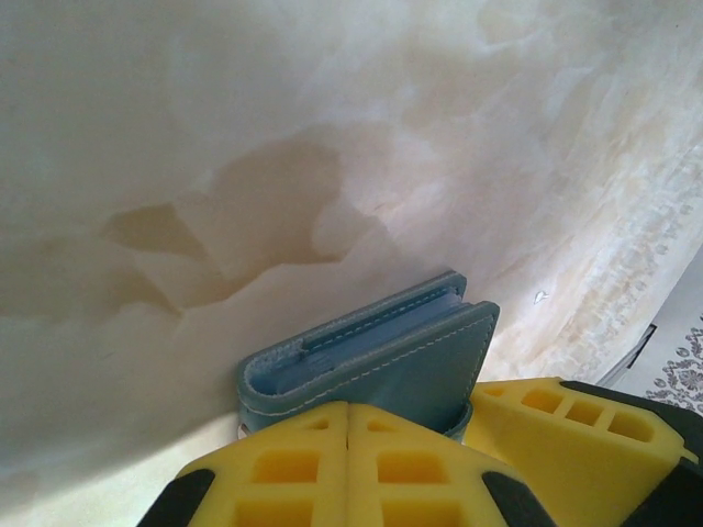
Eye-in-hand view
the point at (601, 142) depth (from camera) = 15.2 cm
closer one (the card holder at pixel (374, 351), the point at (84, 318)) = the point at (84, 318)
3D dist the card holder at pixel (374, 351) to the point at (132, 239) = 5.5 cm
